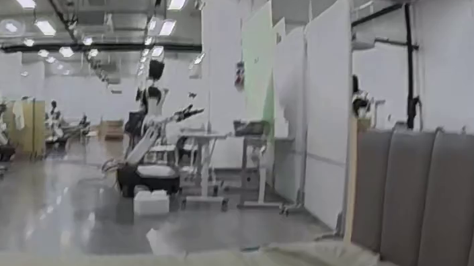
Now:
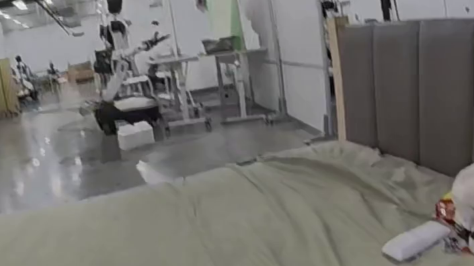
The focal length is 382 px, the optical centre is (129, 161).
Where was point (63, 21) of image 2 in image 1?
[104, 75]
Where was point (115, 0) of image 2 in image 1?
[157, 65]
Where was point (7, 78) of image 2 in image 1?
[39, 120]
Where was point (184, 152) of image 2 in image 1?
[195, 227]
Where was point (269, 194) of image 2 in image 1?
out of view
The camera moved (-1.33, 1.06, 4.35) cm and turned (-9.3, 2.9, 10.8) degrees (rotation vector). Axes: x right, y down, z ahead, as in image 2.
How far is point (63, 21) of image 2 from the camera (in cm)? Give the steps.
In image 1: (104, 75)
Lens distortion: too large to triangulate
Depth ≈ 691.1 cm
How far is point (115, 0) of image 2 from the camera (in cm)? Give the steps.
In image 1: (157, 65)
Lens distortion: too large to triangulate
Depth ≈ 397.6 cm
